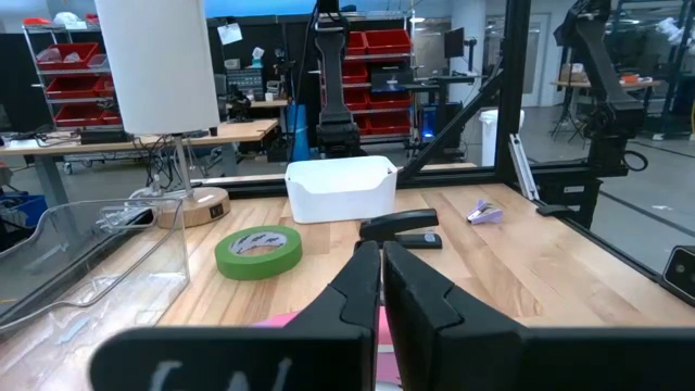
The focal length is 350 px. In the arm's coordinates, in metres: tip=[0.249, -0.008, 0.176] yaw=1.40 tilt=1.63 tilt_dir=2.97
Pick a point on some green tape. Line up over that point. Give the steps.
Green tape: at (240, 266)
Going straight down, the gripper lands: below the image
Gap right in the image ≈ -0.158 m
Gap up in the image ≈ 0.307 m
Image right, in the arm's axes = (cos(yaw), sin(yaw)) = (cos(1.40), sin(1.40)) = (0.170, 0.985)
Image up, in the arm's axes = (-sin(yaw), cos(yaw)) = (-0.985, 0.170)
Move = gap right × image right + gap up × image up = -0.158 × (0.170, 0.985) + 0.307 × (-0.985, 0.170) = (-0.329, -0.103) m
New position = tip + move = (0.249, -0.008) + (-0.329, -0.103) = (-0.080, -0.111) m
Length of the move = √((-0.329)² + (-0.103)²) = 0.345 m
Already lined up (within 0.02 m)? 0.345 ≥ 0.02, so no
